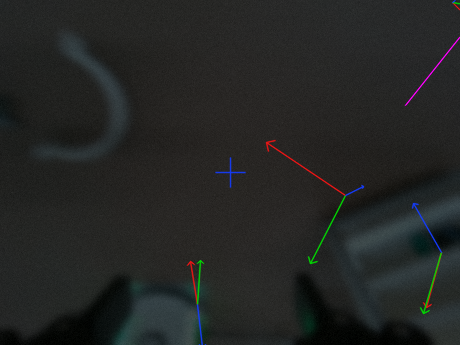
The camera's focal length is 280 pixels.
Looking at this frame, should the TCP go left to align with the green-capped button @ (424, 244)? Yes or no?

no

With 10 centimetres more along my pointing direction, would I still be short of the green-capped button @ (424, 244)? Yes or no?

yes

